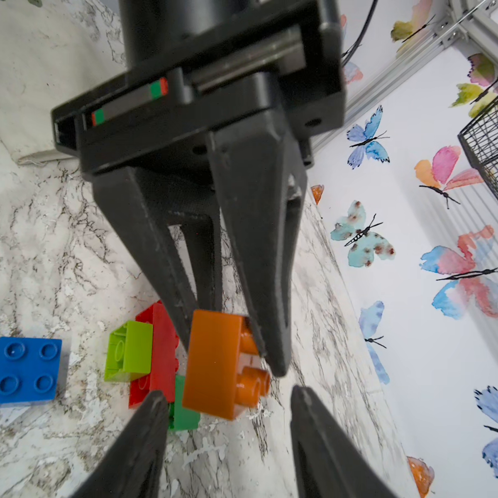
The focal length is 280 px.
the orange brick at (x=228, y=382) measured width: 0.029m
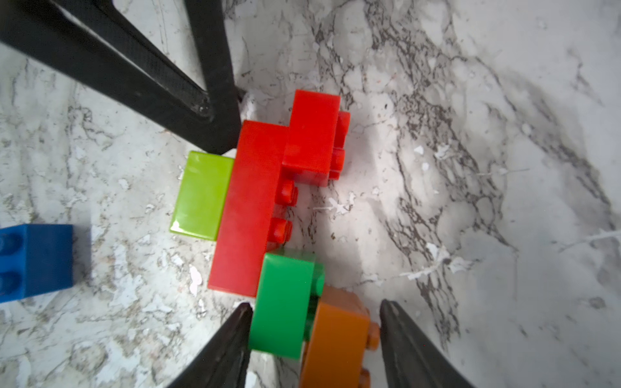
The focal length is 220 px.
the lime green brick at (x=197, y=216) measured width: 0.019m
